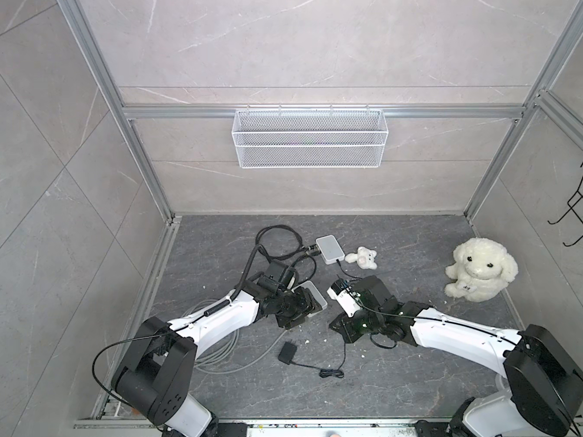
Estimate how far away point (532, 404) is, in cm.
44.4
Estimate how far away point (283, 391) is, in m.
0.823
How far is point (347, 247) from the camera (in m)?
1.133
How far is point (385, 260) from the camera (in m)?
1.099
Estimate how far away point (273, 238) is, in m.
1.163
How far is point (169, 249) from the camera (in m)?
1.142
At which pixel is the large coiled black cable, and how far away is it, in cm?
(268, 228), 118.7 cm
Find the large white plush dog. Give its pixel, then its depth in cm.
(481, 271), 86.9 cm
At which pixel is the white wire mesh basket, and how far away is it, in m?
(309, 142), 0.963 m
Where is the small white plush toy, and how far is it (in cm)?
(364, 257), 105.2 cm
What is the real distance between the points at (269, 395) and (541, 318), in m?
0.813
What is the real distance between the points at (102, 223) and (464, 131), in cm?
112.5
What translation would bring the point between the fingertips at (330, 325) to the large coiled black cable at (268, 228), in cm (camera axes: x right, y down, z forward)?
-20.8, -27.6, 33.2
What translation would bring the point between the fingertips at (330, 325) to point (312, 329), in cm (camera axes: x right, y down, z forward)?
-4.8, 3.3, 7.7
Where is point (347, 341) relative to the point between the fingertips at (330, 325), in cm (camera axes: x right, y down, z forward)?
3.3, 1.2, -9.9
